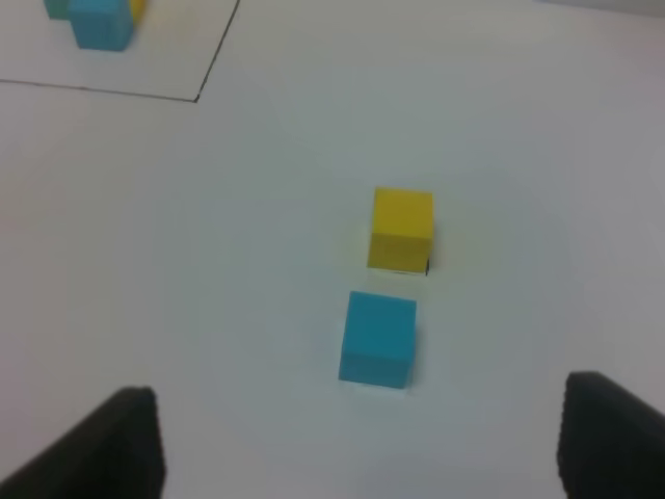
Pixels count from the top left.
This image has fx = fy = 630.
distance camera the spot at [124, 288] approx. 413 millimeters
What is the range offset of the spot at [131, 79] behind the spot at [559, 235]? approx. 80 millimeters
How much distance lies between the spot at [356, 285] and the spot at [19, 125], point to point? approx. 299 millimeters
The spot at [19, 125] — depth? approx. 502 millimeters
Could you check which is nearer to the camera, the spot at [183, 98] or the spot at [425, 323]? the spot at [425, 323]
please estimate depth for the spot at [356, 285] approx. 427 millimeters
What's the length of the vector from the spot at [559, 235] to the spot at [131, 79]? approx. 372 millimeters
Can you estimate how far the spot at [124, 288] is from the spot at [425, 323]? approx. 197 millimeters
